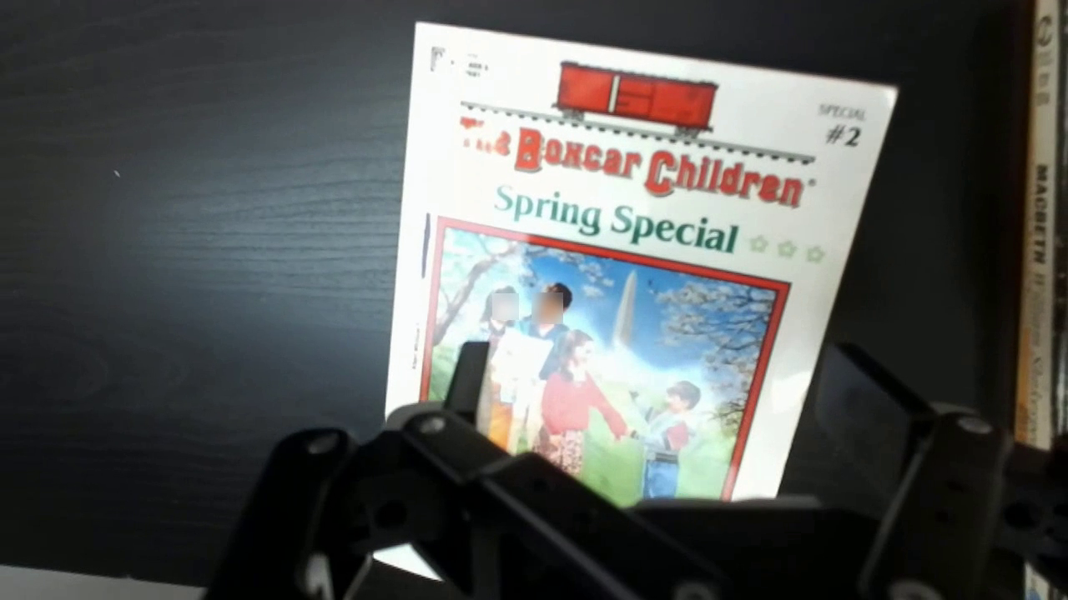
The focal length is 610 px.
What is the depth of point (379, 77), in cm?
19.8
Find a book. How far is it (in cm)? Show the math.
Location: (636, 182)
Edges: (399, 247), (831, 305)
Span in the image = sqrt((831 - 399)**2 + (305 - 247)**2) = 436 px
True span ~ 14.1 cm
Distance = focal length * true span / span in the image = 610 * 14.1 / 436 = 19.7 cm
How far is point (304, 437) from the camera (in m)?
0.107
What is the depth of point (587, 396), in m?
0.212
